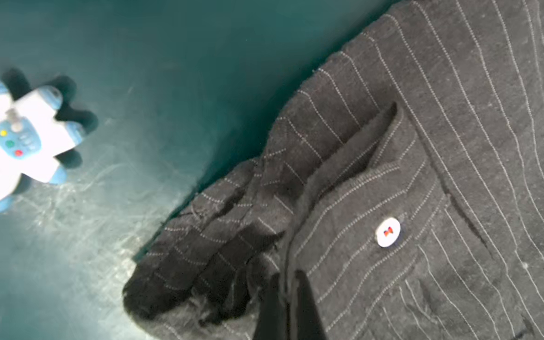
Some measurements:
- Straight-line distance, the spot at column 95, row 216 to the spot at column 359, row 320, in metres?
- 0.115 m
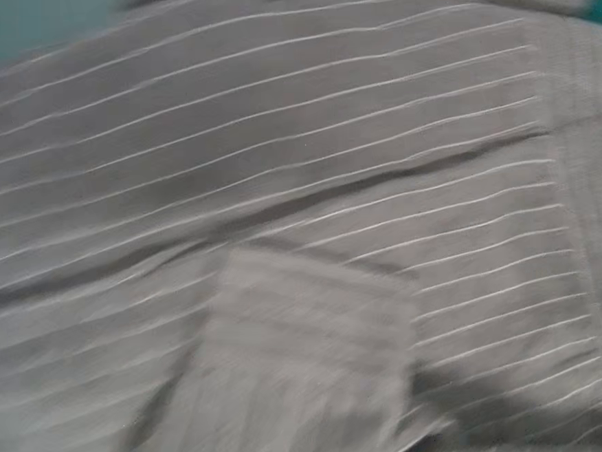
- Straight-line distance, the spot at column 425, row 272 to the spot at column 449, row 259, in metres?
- 0.014 m
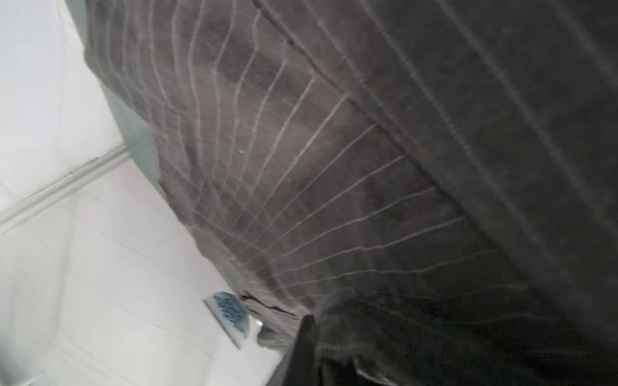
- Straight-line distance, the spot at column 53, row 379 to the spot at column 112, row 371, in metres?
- 0.099 m
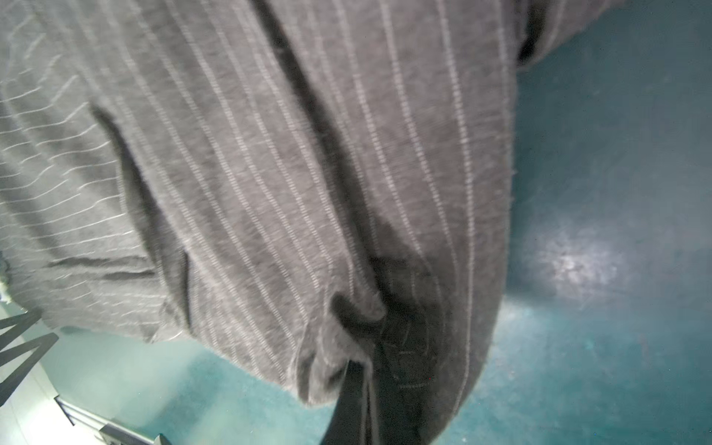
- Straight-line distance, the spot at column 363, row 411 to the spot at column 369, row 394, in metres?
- 0.006 m
